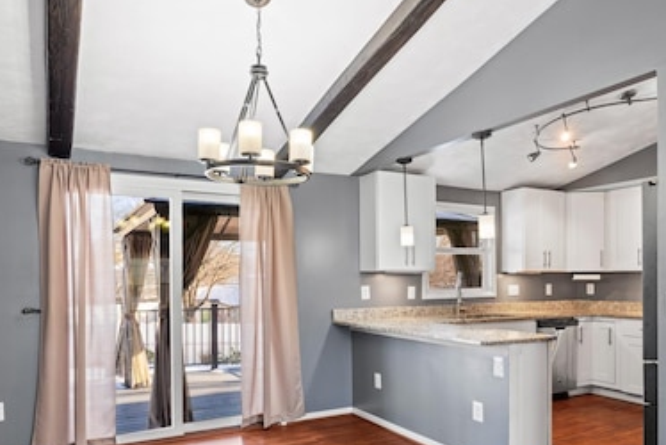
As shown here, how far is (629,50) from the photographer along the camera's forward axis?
105 inches

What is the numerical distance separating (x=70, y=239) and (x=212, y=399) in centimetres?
188

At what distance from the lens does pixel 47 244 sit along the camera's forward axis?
143 inches

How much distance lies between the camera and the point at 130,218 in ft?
13.5

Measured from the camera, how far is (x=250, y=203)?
4.39 metres

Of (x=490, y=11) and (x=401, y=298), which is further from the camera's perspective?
(x=401, y=298)

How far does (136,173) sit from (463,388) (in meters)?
3.06

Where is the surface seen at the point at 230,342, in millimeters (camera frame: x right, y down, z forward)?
(-947, 1125, 4491)

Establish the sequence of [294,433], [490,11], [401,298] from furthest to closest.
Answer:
[401,298], [294,433], [490,11]

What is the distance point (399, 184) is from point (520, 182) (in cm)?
171

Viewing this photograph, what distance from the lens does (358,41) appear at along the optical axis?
3.28 m

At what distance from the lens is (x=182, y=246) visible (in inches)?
167

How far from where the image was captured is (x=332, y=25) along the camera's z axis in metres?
3.14

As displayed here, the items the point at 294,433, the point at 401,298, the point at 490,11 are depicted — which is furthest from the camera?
the point at 401,298

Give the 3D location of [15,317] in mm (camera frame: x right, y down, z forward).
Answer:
(-2343, 713, 3585)

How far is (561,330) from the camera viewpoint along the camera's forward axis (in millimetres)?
5321

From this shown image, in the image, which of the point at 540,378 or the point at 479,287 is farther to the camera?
the point at 479,287

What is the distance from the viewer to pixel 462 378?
344cm

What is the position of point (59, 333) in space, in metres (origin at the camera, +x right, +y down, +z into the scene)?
(-2.01, 0.83, 3.57)

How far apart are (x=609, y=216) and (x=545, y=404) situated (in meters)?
3.33

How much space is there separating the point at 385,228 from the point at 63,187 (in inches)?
108

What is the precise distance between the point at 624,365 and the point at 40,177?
18.8 feet

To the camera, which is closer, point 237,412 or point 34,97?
point 34,97
